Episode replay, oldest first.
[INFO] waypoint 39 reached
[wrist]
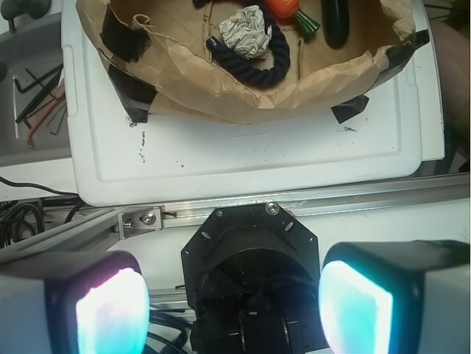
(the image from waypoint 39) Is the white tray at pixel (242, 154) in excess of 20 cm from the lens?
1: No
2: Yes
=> 2: Yes
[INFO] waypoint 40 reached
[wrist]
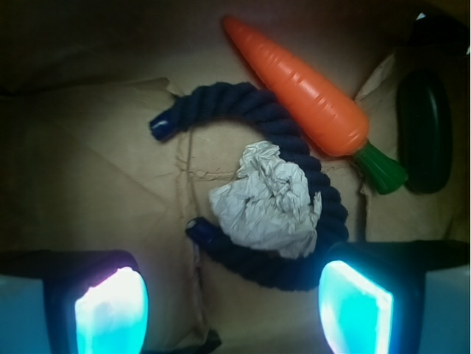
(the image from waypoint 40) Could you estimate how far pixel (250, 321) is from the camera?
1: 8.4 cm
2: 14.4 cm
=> 2: 14.4 cm
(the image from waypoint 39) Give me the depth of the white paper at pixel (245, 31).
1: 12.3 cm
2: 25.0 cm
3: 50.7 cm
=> 2: 25.0 cm
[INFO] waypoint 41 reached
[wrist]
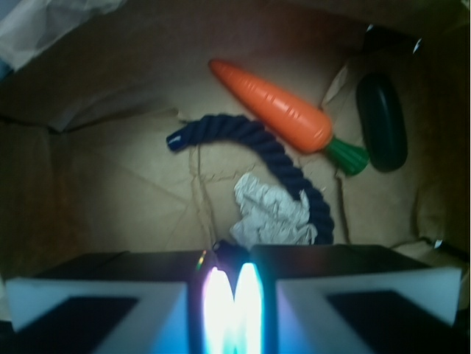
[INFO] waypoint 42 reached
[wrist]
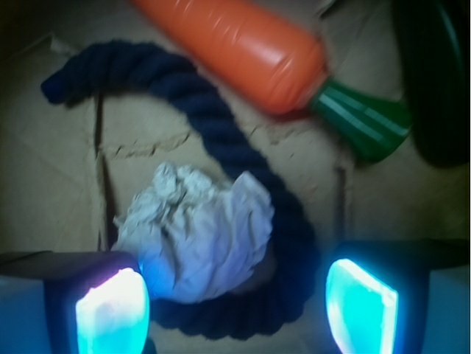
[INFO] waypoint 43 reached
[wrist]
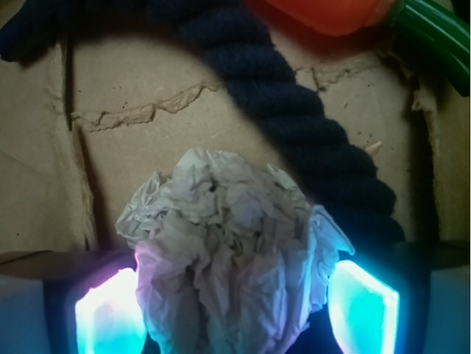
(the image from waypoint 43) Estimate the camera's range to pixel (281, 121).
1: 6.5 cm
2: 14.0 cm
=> 1: 6.5 cm
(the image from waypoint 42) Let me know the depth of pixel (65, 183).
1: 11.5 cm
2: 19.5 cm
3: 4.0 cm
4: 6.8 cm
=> 1: 11.5 cm
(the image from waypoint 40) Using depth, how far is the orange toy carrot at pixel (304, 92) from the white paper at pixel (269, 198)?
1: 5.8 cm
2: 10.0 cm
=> 1: 5.8 cm
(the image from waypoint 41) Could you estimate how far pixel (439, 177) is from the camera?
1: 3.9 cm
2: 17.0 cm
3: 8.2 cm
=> 2: 17.0 cm
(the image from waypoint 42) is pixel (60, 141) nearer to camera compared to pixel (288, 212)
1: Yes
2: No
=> 2: No
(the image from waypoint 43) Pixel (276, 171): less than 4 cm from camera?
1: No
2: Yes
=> 1: No
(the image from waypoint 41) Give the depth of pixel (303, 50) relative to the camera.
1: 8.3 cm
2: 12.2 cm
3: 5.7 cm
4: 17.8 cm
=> 4: 17.8 cm
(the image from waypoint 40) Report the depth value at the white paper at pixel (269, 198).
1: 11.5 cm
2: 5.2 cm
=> 1: 11.5 cm
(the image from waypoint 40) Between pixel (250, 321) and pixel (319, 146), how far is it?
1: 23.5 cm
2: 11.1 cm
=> 2: 11.1 cm
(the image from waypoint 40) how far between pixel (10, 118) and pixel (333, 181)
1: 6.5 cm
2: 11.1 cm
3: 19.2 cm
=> 3: 19.2 cm
